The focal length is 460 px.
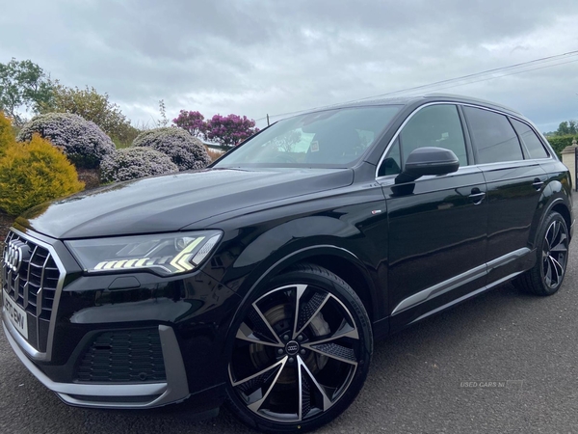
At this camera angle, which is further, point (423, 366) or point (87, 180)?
point (87, 180)

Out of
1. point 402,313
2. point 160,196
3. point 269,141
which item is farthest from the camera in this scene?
point 269,141

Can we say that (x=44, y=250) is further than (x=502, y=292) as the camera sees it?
No

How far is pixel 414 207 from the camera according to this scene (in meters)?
2.67

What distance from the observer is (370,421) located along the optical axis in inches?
91.0

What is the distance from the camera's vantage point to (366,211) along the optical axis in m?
2.41

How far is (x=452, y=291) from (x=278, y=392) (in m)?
1.43

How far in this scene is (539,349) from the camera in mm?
3137

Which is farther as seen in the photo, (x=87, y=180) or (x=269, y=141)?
(x=87, y=180)

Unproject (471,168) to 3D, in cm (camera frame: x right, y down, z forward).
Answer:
(130, -35, 326)

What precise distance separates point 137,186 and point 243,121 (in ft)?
63.2

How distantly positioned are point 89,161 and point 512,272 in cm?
746

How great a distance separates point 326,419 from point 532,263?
260cm

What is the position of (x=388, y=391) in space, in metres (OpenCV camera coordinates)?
(0.57, 1.00, 2.62)

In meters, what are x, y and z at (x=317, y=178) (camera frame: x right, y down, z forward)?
(0.15, -0.20, 2.39)

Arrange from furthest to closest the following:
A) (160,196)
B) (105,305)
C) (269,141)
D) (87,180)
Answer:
(87,180)
(269,141)
(160,196)
(105,305)

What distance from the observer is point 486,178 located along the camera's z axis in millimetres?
3299

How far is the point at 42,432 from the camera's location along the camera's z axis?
2.21 m

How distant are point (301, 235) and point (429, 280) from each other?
110cm

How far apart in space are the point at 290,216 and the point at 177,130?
8.69m

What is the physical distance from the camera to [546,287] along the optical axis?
163 inches

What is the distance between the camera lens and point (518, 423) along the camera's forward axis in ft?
7.47

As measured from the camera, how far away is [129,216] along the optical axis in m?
1.93
